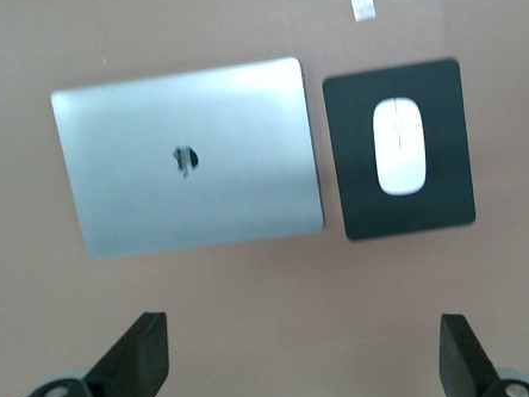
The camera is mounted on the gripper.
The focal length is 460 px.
**What distance lies between the small white scrap seen at (362, 5) and the tips of the gripper (cm)? Leave out the unit.**
43.4

**What distance is the white mouse from the camera at (cm)? Leave out the unit.**
55.0

**How should I move — left/right, up/down — so the gripper aims at the white mouse (cm)?**
8.5 right, 6.2 up

